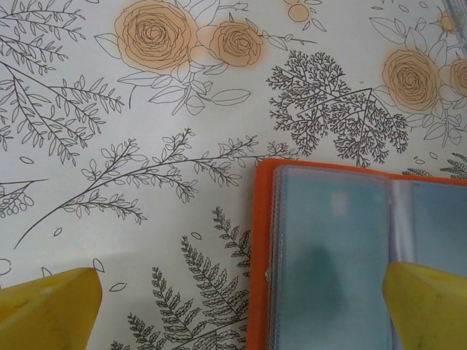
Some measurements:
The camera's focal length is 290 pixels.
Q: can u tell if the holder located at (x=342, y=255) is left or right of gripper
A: Right
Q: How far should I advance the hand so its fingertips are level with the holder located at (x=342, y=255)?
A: 2.8 cm
